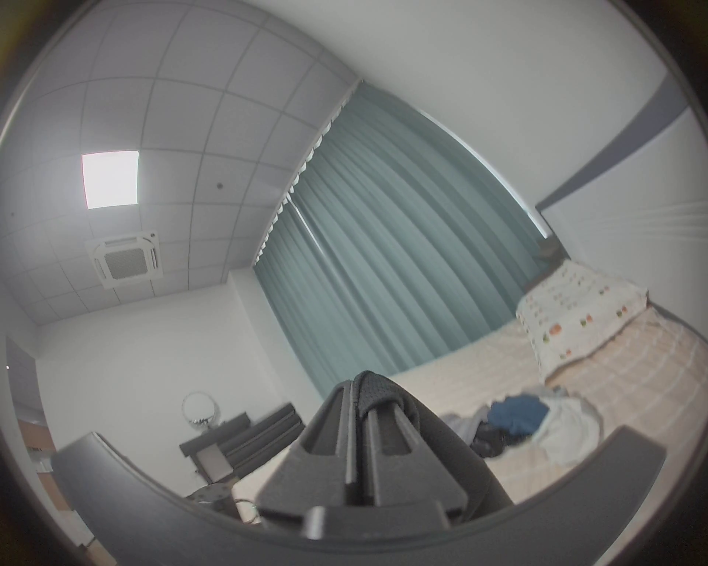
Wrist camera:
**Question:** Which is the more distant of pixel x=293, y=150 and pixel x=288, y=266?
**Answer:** The more distant is pixel x=288, y=266.

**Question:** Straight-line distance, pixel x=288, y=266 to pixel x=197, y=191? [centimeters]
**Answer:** Roughly 150 centimeters in a straight line.

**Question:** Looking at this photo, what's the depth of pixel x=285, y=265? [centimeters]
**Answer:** About 267 centimeters.

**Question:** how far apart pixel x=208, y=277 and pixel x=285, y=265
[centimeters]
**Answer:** Approximately 150 centimeters.

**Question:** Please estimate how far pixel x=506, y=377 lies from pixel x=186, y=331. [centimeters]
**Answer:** I'd say 370 centimeters.

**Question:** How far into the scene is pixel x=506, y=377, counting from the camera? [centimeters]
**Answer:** Somewhere near 56 centimeters.

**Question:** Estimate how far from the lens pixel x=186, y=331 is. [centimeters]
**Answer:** I'd say 236 centimeters.

